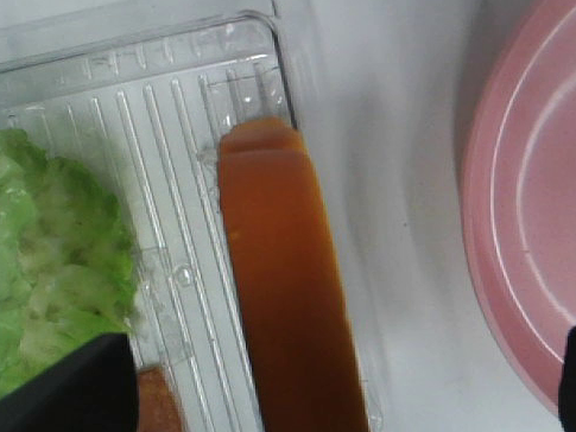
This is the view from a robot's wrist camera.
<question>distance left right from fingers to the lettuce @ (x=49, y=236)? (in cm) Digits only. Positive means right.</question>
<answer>-11.3</answer>
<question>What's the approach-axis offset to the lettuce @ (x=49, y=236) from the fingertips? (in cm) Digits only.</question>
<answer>11.0</answer>
